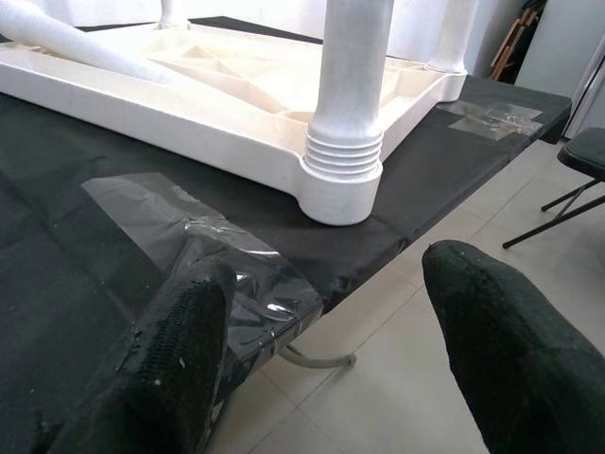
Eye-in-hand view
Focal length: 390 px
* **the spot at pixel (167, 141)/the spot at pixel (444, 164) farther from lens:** The spot at pixel (444, 164).
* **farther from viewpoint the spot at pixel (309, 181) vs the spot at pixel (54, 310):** The spot at pixel (309, 181).
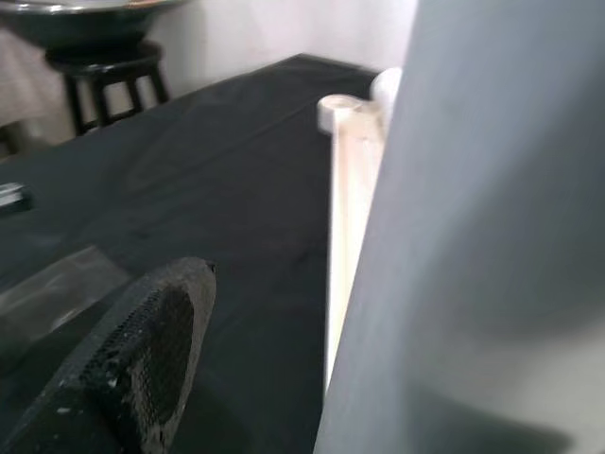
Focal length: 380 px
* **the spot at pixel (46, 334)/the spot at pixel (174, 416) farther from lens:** The spot at pixel (46, 334).
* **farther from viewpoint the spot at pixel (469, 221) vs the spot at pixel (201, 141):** The spot at pixel (201, 141).
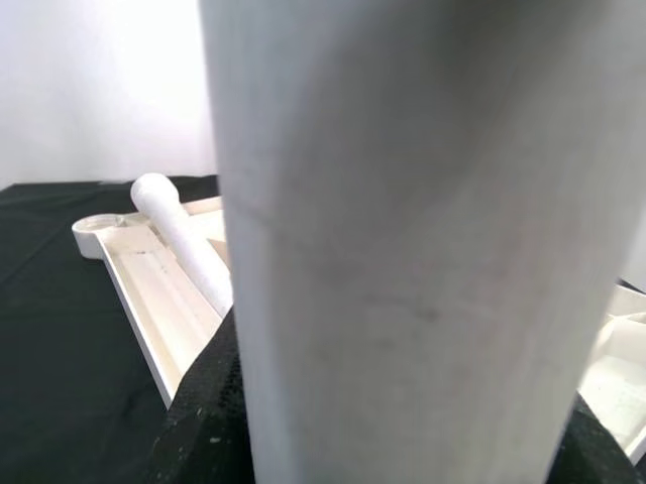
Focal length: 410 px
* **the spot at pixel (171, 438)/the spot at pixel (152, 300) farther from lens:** The spot at pixel (152, 300).
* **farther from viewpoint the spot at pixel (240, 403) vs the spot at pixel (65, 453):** The spot at pixel (65, 453).
